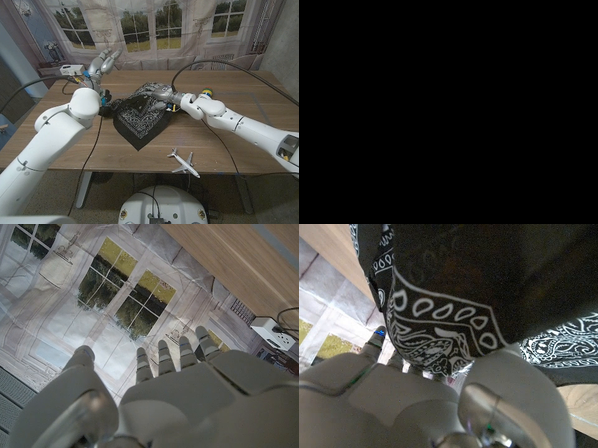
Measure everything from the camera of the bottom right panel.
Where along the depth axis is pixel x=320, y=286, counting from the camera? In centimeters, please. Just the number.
32.9
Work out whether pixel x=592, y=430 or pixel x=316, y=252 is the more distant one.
pixel x=592, y=430
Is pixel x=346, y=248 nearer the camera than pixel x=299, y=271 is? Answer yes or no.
Yes
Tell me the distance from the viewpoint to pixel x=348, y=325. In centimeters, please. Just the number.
39.7
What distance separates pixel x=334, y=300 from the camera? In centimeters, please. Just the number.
35.7
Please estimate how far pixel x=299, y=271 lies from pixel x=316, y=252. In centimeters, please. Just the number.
6.0
